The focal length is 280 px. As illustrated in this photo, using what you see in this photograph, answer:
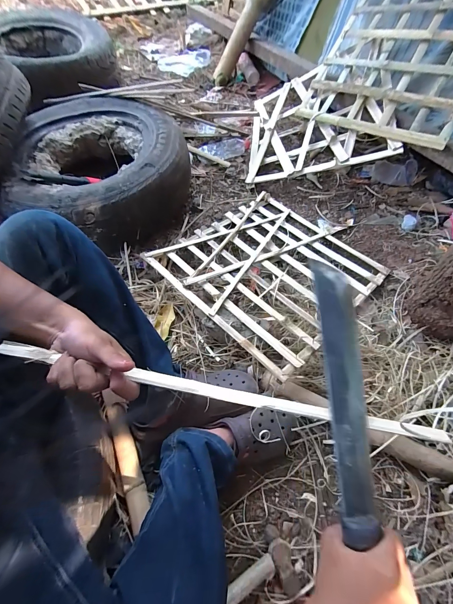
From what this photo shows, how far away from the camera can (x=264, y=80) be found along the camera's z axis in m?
1.532

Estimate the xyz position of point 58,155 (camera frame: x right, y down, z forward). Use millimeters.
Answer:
(-570, -501, 970)

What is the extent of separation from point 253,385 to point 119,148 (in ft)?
2.995

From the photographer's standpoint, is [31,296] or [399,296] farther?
[399,296]

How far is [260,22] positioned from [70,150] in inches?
52.40

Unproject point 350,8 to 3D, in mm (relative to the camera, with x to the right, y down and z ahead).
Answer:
(547, -1295, 1187)

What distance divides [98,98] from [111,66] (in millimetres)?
617

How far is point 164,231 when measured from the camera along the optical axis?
93.3 centimetres

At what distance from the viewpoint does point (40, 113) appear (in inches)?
37.67

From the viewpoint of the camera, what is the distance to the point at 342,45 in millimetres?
1055

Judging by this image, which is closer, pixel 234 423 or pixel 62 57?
pixel 234 423

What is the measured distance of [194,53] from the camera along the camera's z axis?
1.558 metres

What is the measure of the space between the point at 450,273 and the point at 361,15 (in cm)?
114.6

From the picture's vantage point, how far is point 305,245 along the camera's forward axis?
865 mm

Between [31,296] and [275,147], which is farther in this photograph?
[275,147]

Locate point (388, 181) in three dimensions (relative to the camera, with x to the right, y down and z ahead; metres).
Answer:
(0.620, -0.461, 1.028)

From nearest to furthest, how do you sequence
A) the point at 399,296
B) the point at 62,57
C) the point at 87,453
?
the point at 87,453, the point at 399,296, the point at 62,57

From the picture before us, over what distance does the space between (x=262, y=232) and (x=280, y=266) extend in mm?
142

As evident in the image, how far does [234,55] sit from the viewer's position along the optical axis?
1473 millimetres

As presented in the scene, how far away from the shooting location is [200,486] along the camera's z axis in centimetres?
47.0

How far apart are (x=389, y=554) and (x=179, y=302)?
0.651 meters

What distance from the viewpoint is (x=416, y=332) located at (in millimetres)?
707

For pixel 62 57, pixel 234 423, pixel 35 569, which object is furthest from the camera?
pixel 62 57
